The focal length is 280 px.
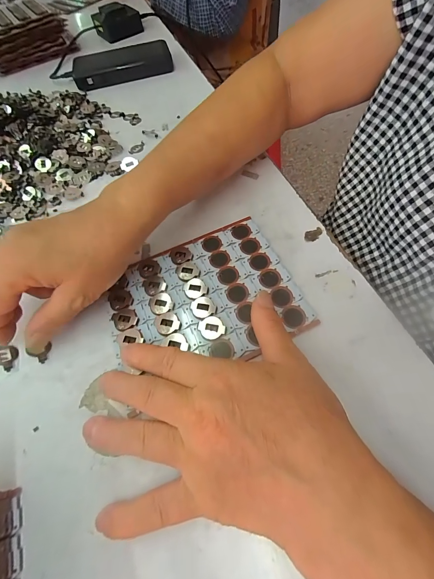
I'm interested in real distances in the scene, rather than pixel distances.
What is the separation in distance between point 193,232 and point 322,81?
17.4cm

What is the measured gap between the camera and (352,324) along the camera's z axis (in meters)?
0.214

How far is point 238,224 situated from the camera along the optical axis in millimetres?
258

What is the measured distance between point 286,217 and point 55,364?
0.758 ft

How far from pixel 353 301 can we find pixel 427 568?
14.1 centimetres

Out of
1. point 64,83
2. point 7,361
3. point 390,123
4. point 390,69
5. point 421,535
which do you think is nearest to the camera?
point 421,535

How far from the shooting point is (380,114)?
199 millimetres

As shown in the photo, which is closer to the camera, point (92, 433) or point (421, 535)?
point (421, 535)

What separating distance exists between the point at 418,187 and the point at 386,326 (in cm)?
10.2

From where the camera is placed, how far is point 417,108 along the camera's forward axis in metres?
0.177

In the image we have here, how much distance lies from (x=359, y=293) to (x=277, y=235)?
0.083 metres

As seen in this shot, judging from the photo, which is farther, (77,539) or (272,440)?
(77,539)

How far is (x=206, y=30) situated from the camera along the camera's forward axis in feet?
1.817

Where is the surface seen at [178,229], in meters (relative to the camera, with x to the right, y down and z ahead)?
(-0.036, -0.061, 0.262)

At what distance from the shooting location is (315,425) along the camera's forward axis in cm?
14.7

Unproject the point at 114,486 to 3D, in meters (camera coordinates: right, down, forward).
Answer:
(-0.062, 0.114, 0.190)

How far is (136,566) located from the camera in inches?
6.87

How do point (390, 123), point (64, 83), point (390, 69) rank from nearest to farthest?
point (390, 69)
point (390, 123)
point (64, 83)

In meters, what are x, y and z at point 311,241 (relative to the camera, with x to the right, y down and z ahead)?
(0.086, -0.047, 0.246)

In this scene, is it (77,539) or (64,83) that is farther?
(64,83)

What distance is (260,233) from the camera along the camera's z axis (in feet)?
0.827

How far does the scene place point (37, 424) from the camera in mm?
209

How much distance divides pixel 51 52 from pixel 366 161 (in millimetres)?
574
